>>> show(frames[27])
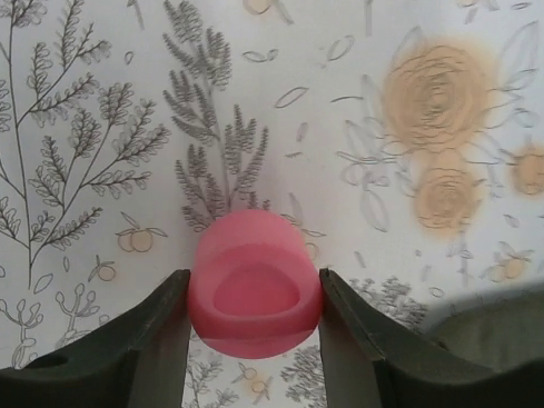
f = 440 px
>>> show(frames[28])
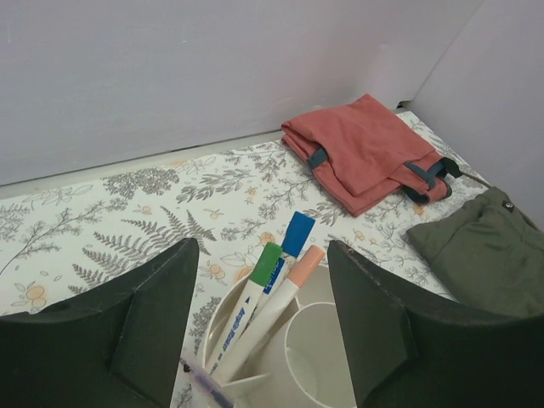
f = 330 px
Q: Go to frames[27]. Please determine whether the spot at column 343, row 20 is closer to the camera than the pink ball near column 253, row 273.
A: no
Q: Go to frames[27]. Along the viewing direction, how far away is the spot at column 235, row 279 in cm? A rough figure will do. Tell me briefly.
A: I'd estimate 13 cm.
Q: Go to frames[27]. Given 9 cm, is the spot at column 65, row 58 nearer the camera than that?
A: no
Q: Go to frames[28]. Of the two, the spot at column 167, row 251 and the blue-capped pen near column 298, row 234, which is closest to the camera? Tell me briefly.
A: Closer: the spot at column 167, row 251
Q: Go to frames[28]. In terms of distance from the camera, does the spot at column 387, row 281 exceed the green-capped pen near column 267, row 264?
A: no
